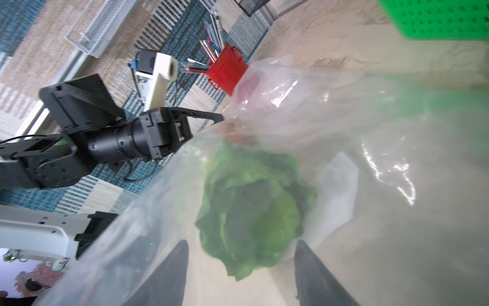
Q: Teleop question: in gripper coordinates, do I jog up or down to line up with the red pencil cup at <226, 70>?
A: up
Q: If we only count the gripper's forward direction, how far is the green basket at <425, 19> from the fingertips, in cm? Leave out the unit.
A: 12.7
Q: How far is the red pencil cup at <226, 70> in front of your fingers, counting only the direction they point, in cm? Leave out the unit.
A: 38.8
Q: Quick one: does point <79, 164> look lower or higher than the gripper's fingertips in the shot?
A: higher
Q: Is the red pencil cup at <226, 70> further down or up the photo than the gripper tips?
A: up
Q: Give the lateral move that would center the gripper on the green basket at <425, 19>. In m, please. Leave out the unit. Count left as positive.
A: -0.165
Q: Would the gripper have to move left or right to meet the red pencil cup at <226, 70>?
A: left
